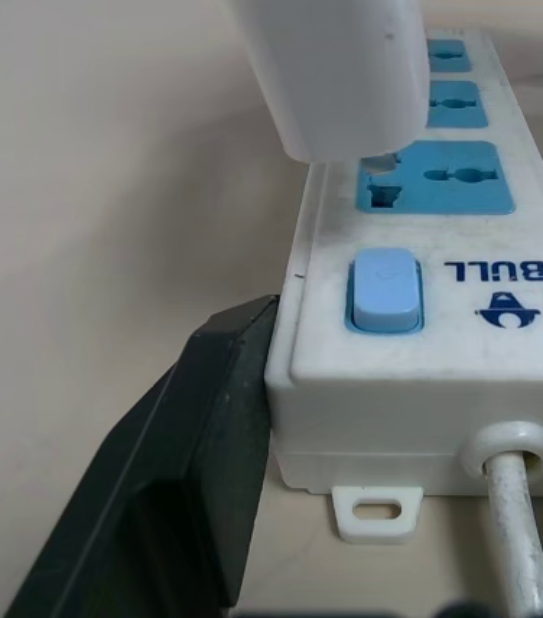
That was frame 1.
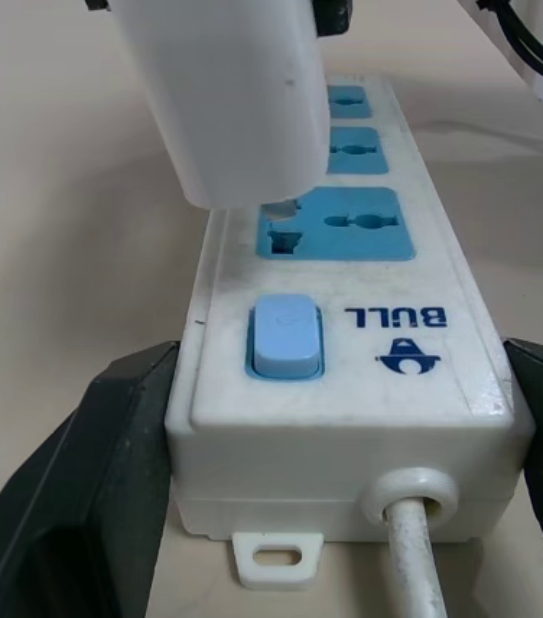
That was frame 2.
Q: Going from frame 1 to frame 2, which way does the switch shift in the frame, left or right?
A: Left
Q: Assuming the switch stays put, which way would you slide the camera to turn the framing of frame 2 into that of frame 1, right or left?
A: Left
